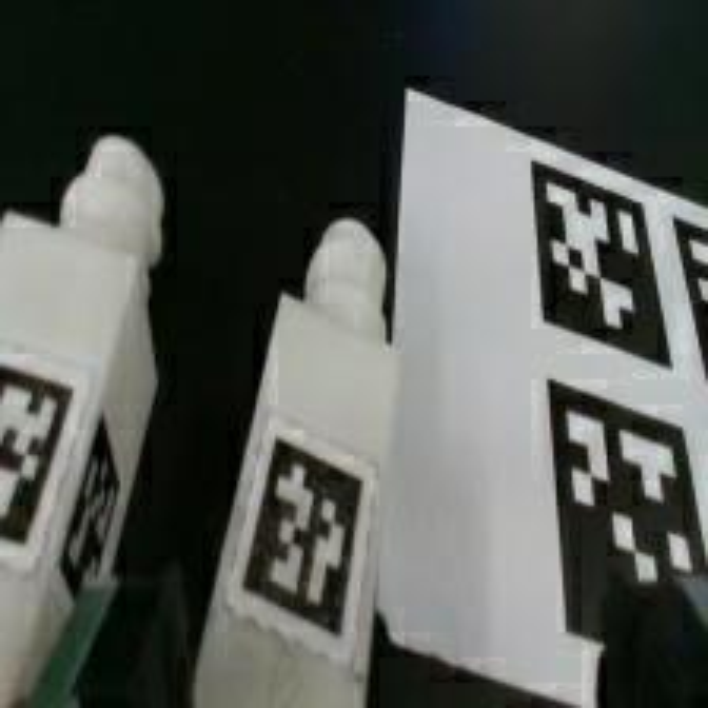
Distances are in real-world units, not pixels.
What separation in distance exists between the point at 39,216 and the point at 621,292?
7.87 inches

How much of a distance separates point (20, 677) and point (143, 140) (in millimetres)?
113

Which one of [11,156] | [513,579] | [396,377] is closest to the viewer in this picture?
[396,377]

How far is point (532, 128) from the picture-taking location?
213 mm

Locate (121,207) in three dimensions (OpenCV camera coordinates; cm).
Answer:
(-6.0, -2.0, 12.6)

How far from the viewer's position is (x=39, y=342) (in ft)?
0.35

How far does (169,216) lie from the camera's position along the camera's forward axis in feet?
0.54

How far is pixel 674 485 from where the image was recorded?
16.1 centimetres

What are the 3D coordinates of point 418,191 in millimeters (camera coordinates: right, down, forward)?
(22, -33, 188)

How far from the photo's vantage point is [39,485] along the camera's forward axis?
9.8 centimetres

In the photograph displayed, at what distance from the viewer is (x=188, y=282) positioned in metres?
0.16

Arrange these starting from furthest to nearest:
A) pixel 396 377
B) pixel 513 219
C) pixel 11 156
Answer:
pixel 513 219 → pixel 11 156 → pixel 396 377

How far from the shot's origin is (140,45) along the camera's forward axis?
189 millimetres

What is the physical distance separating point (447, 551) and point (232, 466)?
61 mm

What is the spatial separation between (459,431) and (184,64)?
5.02 inches

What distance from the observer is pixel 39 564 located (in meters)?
0.09

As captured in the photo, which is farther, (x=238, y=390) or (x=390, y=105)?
(x=390, y=105)

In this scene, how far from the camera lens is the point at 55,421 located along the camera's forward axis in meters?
0.10

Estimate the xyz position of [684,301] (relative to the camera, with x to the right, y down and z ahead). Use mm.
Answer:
(124, -10, 192)

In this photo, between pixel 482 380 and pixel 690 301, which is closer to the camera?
pixel 482 380

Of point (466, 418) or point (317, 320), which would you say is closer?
point (317, 320)

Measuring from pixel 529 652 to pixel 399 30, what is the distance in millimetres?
155

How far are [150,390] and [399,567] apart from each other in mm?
72
